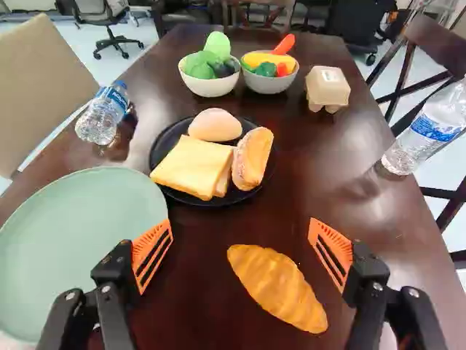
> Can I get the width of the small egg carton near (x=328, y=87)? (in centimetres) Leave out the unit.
10.9
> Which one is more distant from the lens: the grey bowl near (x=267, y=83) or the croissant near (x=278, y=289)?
grey bowl
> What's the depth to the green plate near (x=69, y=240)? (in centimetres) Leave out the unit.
25.9
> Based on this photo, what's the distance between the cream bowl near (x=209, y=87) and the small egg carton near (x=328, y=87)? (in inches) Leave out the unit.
11.6
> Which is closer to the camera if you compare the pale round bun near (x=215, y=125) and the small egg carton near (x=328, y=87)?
pale round bun
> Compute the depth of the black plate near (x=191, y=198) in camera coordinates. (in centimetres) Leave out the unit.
29.6
